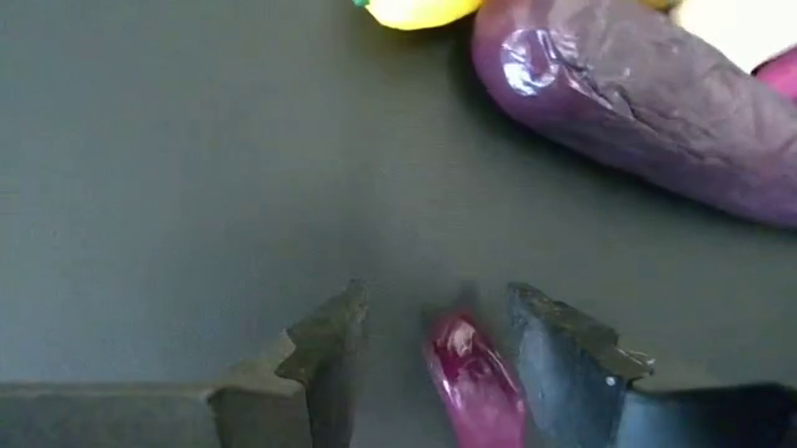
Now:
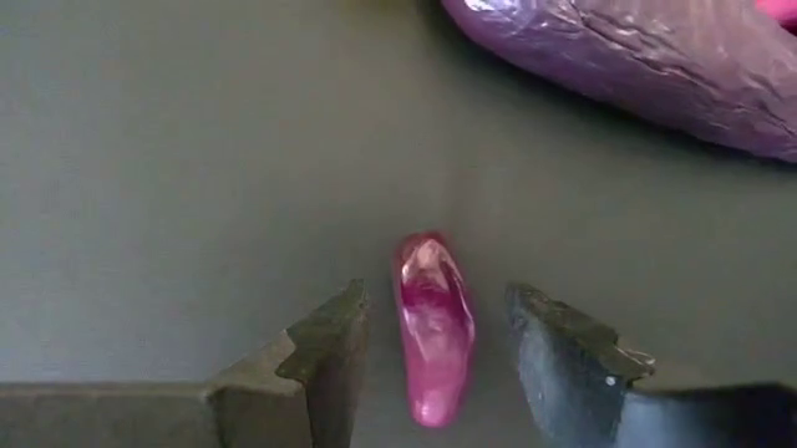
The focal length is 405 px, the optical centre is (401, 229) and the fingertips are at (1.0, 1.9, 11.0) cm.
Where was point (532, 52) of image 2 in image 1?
[568, 130]
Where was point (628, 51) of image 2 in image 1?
[674, 142]
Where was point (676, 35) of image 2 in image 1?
[721, 129]
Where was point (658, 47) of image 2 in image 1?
[705, 140]
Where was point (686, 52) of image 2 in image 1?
[731, 146]
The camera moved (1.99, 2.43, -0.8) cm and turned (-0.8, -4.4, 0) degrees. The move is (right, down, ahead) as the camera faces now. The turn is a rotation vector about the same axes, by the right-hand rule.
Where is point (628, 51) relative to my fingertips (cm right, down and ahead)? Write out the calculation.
Same point in image 1: (674, 142)
Lens distortion: small
Corrected for the turn = (674, 142) rotated by (0.8, 4.4, 0) degrees = (723, 131)
Parallax in x = 723 - 628 = 95 px
Pixels from centre = 723 - 401 = 322 px
Depth = (focal length × move right - pixels from centre × move ahead) / parallax = (405 × 1.99 - 322 × (-0.8)) / 95 = (805.95 - (-257.6)) / 95 = 1063.55 / 95 = 11.2 cm
Right of the camera = (x - centre x) × depth / focal length = (628 - 401) × 11.2 / 405 = 6.3 cm
Down from the camera = (y - centre y) × depth / focal length = (51 - 229) × 11.2 / 405 = -4.9 cm
From the fingertips = (right, down, depth) - fingertips = (6.3, -4.9, 11.2) - (1.0, 1.9, 11.0) = (5.3, -6.8, 0.2) cm
Between the fingers? no
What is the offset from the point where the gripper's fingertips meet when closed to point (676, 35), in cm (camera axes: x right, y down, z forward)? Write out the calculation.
Same point in image 1: (721, 129)
Lens distortion: small
Corrected for the turn = (721, 129) rotated by (0.8, 4.4, 0) degrees = (776, 116)
Parallax in x = 776 - 676 = 100 px
Pixels from centre = 776 - 401 = 375 px
Depth = (focal length × move right - pixels from centre × move ahead) / parallax = (405 × 1.99 - 375 × (-0.8)) / 100 = (805.95 - (-300)) / 100 = 1105.95 / 100 = 11.1 cm
Right of the camera = (x - centre x) × depth / focal length = (676 - 401) × 11.1 / 405 = 7.5 cm
Down from the camera = (y - centre y) × depth / focal length = (35 - 229) × 11.1 / 405 = -5.3 cm
From the fingertips = (right, down, depth) - fingertips = (7.5, -5.3, 11.1) - (1.0, 1.9, 11.0) = (6.5, -7.2, 0.1) cm
Between the fingers? no
